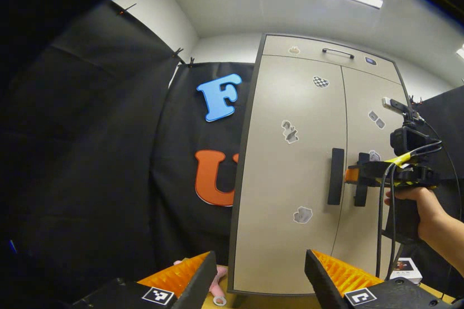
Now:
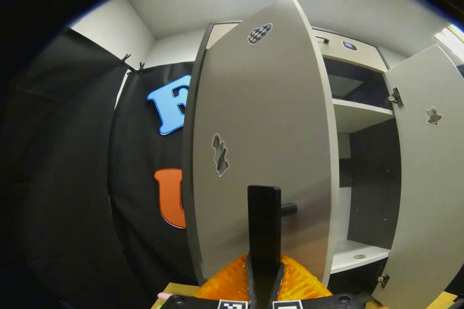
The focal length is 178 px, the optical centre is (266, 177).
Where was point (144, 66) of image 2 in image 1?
[194, 61]
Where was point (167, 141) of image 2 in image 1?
[211, 127]
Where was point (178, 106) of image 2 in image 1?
[225, 99]
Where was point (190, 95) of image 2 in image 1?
[250, 88]
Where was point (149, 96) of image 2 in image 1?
[199, 87]
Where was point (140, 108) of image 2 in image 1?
[189, 96]
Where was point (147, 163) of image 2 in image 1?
[190, 143]
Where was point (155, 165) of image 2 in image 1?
[197, 146]
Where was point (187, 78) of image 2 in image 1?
[235, 76]
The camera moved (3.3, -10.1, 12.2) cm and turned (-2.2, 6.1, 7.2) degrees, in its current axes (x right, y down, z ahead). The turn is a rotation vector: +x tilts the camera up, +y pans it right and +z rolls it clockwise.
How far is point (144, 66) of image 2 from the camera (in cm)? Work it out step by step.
Same point in image 1: (194, 61)
Lens distortion: too large to triangulate
Depth by eye ≈ 65.7 cm
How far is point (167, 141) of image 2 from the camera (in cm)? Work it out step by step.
Same point in image 1: (211, 127)
Lens distortion: too large to triangulate
Depth by eye ≈ 69.0 cm
